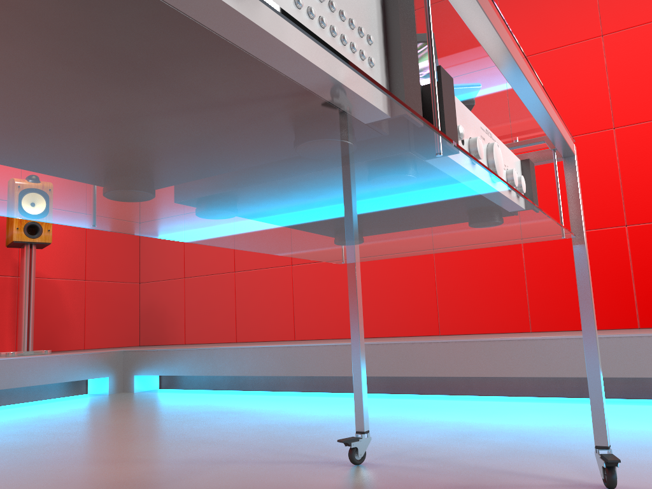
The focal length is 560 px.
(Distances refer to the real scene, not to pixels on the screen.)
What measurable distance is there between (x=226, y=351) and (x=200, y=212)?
238cm

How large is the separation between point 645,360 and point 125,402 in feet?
7.66

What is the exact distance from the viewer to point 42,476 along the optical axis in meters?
1.37

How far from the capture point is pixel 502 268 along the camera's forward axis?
3.07 m

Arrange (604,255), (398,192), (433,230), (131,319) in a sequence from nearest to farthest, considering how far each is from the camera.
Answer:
(398,192) < (433,230) < (604,255) < (131,319)

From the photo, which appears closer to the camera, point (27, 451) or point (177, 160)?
point (177, 160)

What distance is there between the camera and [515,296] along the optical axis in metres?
3.01

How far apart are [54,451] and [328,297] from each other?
2.13 metres

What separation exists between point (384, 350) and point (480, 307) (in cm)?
85

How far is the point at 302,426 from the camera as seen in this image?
74.6 inches

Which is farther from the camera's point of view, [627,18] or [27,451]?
[627,18]

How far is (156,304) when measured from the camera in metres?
4.44

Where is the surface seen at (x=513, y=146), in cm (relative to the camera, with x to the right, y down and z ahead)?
(38, -20, 115)

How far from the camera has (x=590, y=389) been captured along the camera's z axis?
1.10m

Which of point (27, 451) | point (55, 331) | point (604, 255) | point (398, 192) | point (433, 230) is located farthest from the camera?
point (55, 331)

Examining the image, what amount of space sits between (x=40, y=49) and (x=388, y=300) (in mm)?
3179

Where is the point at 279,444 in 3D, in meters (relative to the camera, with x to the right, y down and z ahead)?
(-0.13, 0.57, 1.62)

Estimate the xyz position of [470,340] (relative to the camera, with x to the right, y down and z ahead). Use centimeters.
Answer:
(59, 40, 231)

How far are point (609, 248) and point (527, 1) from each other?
4.72 feet

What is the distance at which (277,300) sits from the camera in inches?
151

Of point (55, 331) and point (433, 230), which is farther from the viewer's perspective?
point (55, 331)

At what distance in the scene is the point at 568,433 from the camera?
1578 mm

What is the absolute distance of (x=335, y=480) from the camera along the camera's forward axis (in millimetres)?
1211
